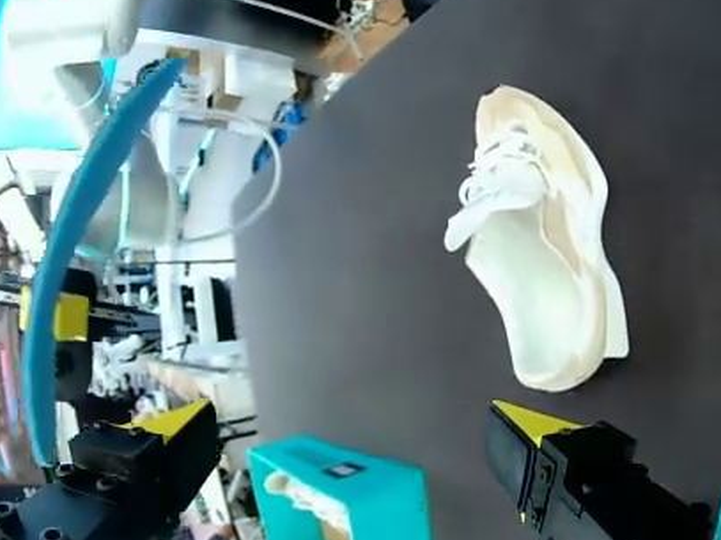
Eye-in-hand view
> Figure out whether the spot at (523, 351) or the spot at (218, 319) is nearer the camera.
The spot at (523, 351)
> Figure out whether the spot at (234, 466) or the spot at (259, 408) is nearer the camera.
The spot at (259, 408)
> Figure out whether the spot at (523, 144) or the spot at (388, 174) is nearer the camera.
The spot at (523, 144)
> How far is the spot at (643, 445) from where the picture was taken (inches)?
9.9 inches
